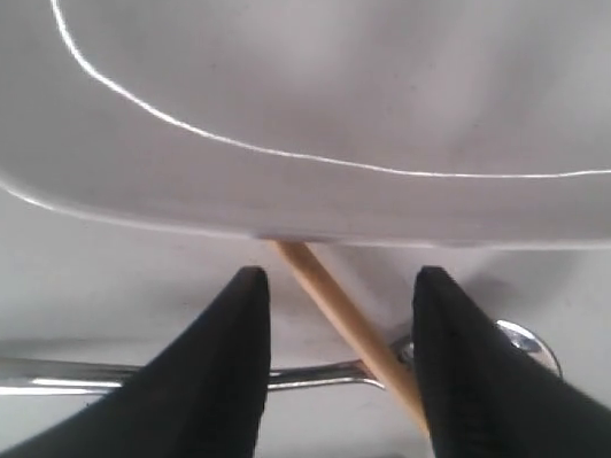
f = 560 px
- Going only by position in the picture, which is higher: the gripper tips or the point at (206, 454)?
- The gripper tips.
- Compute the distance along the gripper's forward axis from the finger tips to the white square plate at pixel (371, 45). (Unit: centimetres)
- 5.1 cm.
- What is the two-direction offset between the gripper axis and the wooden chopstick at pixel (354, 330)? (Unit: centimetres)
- Right: 0.3 cm and down: 2.0 cm.
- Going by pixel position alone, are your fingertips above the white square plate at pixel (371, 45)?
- No.
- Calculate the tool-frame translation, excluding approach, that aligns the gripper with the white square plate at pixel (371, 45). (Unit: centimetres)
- Right: 0.8 cm and up: 4.7 cm.
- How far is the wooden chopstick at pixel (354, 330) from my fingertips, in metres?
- 0.028 m.
